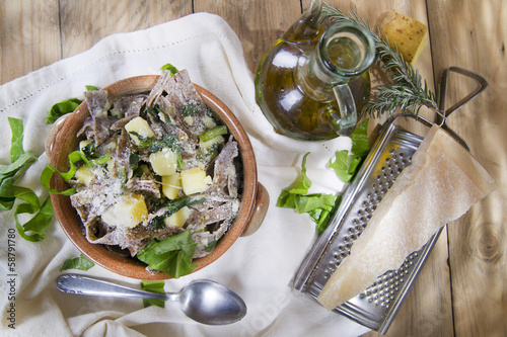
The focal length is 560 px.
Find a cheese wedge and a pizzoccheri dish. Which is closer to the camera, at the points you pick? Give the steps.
Cheese wedge: at (411, 215), depth ≈ 58.4 cm
Pizzoccheri dish: at (155, 169), depth ≈ 47.6 cm
Compare the depths: 47.6 < 58.4
Answer: pizzoccheri dish
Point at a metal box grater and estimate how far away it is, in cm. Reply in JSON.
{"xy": [359, 217], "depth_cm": 60.2}
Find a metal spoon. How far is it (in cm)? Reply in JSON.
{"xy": [189, 297], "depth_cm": 58.2}
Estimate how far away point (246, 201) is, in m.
0.501
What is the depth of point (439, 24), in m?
0.640
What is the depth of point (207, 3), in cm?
60.8
